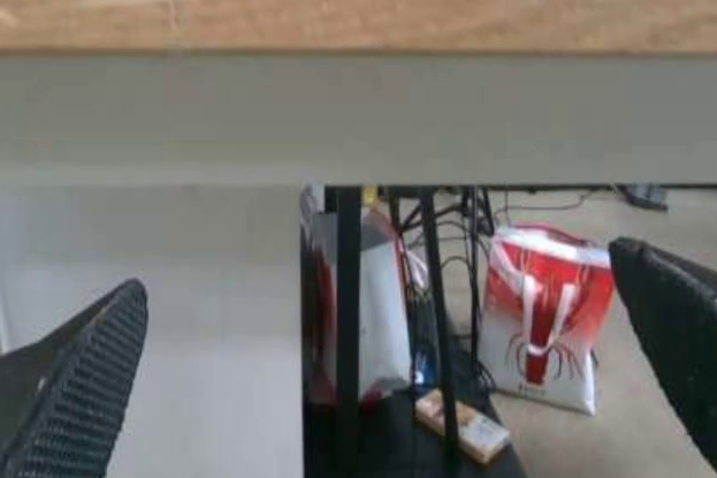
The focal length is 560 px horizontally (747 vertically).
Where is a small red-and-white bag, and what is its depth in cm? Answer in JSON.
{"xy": [541, 326], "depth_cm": 129.5}
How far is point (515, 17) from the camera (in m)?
0.127
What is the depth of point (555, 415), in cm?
132.5
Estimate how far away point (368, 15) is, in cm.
12.5
